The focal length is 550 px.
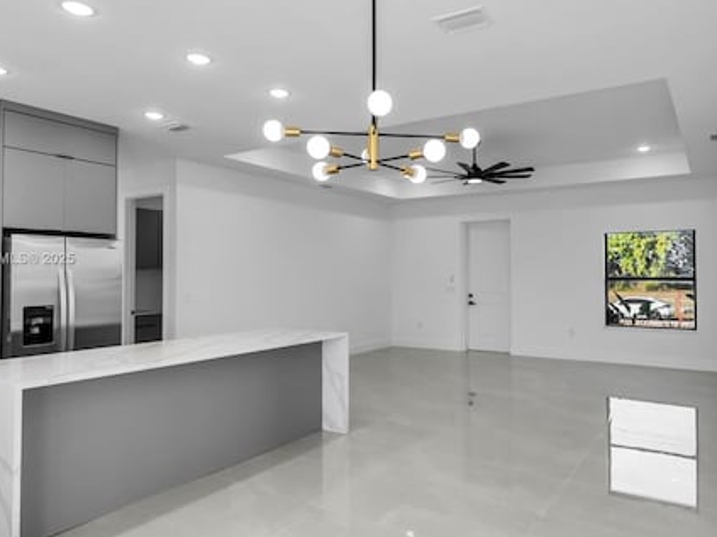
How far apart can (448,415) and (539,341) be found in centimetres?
389

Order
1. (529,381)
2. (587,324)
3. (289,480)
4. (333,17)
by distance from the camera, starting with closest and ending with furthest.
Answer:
(333,17) → (289,480) → (529,381) → (587,324)

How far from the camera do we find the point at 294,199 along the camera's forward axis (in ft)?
25.9

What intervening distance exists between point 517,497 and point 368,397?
2.80 metres

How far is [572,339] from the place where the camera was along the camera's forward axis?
8138 millimetres

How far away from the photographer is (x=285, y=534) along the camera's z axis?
9.43 ft

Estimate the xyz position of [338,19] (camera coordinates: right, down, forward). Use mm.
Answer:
(-102, -1330, 2919)

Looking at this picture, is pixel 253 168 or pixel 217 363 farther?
pixel 253 168

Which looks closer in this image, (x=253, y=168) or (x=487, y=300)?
(x=253, y=168)

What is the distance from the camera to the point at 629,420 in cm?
484

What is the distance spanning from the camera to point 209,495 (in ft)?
11.2

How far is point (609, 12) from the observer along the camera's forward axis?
270cm

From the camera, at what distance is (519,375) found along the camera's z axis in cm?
702

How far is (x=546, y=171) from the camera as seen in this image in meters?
7.76

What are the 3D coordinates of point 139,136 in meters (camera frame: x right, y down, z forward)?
(-2.08, -1.27, 5.41)

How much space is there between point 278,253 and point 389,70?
4397 millimetres

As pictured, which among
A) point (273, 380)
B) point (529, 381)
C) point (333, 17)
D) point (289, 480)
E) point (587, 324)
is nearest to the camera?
point (333, 17)

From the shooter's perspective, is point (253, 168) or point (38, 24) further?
point (253, 168)

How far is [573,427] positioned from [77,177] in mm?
4783

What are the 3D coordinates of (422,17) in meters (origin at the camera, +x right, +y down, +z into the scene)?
(0.34, -1.32, 2.84)

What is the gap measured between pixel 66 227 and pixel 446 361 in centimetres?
539

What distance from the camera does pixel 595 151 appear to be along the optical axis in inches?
265

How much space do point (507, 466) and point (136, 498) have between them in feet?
7.79
